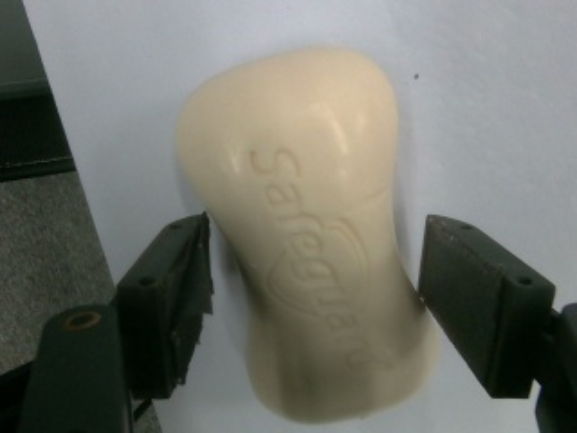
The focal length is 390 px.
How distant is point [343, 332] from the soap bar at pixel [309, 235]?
around 1.6 in

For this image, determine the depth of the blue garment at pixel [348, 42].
not in view

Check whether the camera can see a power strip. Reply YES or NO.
NO

